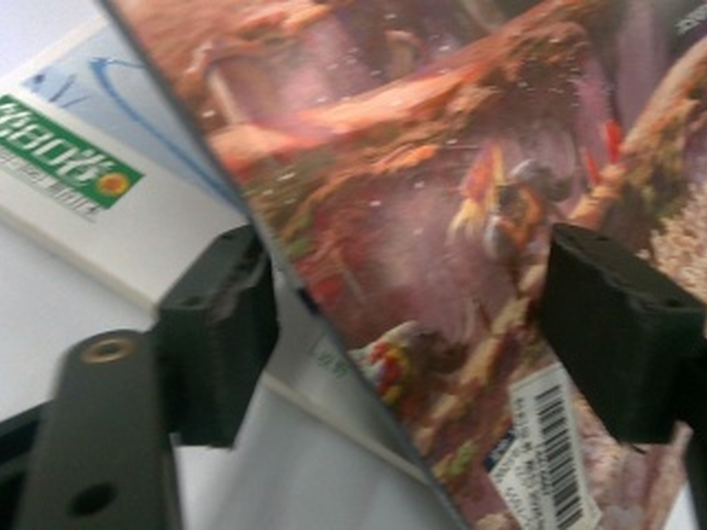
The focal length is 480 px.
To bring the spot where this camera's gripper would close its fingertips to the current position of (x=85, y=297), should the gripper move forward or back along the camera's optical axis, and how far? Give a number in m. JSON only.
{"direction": "forward", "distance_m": 0.024}

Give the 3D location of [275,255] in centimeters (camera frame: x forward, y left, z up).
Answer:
(8.0, 1.3, 0.2)

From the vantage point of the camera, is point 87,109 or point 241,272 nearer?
point 241,272

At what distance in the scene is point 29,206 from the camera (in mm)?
126

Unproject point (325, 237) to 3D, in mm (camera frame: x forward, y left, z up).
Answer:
(83, 5, 5)

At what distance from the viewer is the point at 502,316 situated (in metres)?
0.097

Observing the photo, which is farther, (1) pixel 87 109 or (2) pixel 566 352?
(1) pixel 87 109

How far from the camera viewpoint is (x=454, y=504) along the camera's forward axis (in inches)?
3.78

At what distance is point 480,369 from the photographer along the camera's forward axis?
0.321 ft

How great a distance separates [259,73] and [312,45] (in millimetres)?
11

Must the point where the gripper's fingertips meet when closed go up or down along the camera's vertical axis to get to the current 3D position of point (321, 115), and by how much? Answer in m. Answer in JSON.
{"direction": "up", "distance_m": 0.028}

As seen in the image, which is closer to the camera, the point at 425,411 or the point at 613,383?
the point at 613,383

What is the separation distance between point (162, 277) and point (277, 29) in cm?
7.0

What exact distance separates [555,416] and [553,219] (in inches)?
1.78

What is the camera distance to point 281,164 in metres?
0.080

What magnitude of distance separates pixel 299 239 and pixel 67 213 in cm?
7.9

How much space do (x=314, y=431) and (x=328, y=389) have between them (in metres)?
0.018

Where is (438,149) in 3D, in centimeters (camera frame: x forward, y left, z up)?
(9.3, -1.7, 2.3)

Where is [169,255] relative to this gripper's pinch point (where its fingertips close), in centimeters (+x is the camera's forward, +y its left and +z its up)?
(1.5, 6.3, 0.4)

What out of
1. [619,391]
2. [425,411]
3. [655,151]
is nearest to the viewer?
[619,391]

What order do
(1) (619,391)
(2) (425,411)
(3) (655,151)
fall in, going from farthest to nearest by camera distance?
(3) (655,151)
(2) (425,411)
(1) (619,391)

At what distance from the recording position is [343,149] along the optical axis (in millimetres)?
85

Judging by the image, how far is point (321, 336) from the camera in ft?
0.402

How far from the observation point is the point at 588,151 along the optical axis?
0.368ft

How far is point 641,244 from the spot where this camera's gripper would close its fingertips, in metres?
0.062

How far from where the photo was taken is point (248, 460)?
12.2 centimetres
